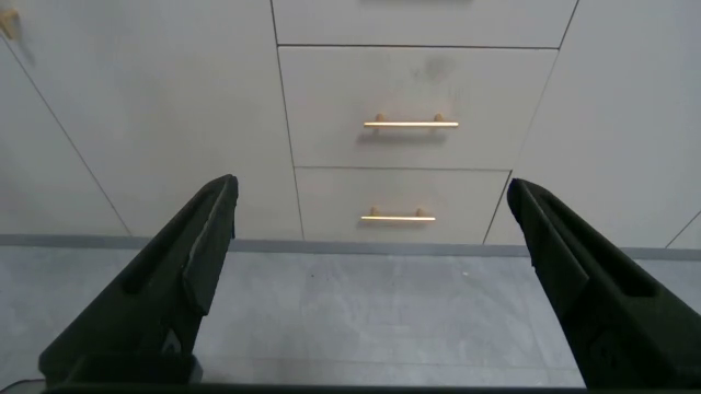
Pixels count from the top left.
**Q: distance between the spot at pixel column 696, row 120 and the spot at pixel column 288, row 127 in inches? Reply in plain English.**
25.9 inches

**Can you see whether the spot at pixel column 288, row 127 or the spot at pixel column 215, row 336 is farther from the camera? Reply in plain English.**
Probably the spot at pixel column 215, row 336.

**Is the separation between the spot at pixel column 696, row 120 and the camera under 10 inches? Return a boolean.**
false

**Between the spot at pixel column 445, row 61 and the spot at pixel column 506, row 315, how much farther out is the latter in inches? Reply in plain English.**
The spot at pixel column 506, row 315 is 9.6 inches farther back.

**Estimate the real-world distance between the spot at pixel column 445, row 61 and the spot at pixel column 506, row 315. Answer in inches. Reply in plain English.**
Best guess: 21.4 inches.

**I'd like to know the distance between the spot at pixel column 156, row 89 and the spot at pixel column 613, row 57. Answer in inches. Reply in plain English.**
My estimate is 26.6 inches.

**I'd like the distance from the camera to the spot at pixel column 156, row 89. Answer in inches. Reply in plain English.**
It's 21.8 inches away.

